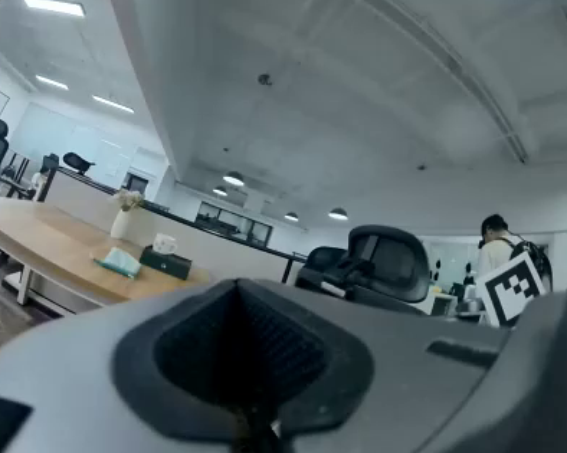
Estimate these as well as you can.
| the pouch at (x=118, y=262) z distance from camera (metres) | 0.674 |
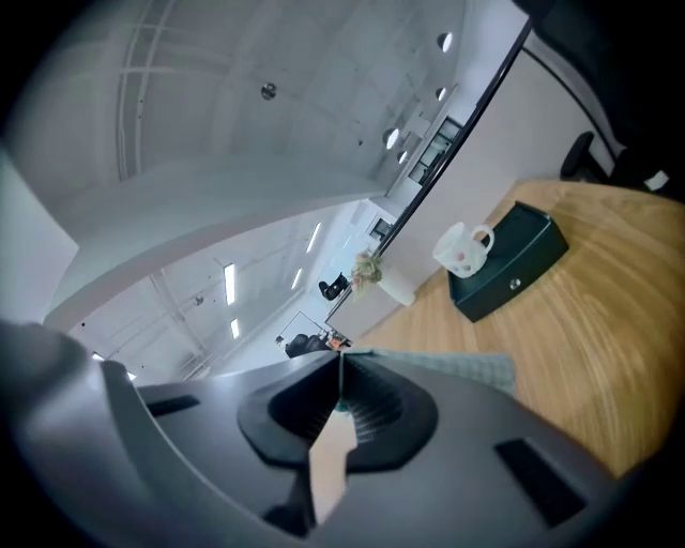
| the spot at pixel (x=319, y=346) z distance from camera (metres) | 1.797 |
